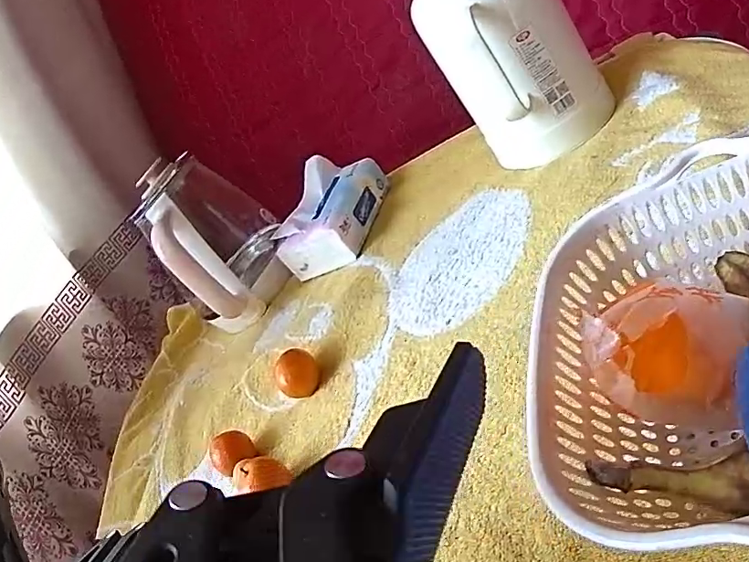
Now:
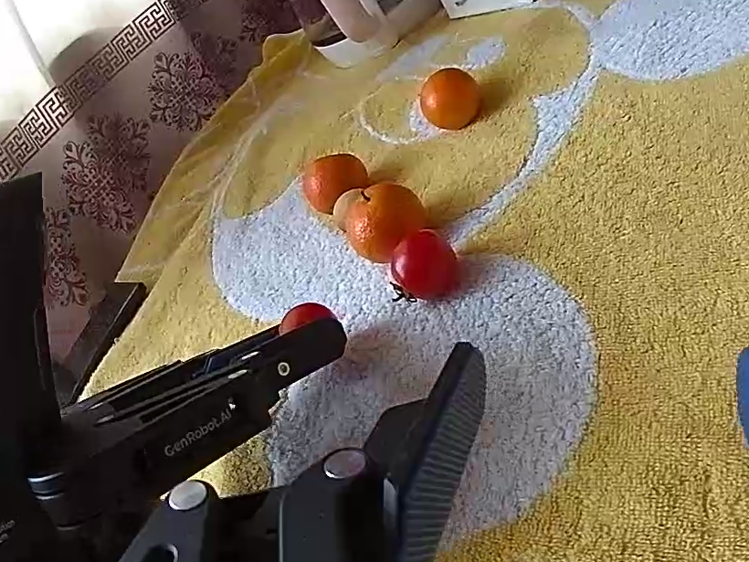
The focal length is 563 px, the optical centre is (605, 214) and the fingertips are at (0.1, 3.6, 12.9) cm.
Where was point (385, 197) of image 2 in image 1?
[257, 472]
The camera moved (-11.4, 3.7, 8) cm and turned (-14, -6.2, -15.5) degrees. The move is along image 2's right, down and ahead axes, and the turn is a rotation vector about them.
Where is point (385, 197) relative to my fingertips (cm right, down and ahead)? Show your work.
In image 1: (257, 472)
Lens distortion: too large to triangulate
Depth by eye ≈ 25.5 cm
Right of the camera ≈ -10.5 cm
Down from the camera ≈ -0.8 cm
Offset = (right, down, depth) - fingertips = (-10.5, -0.8, 25.5) - (0.1, 3.6, 12.9) = (-10.6, -4.4, 12.6) cm
Between the fingers? no
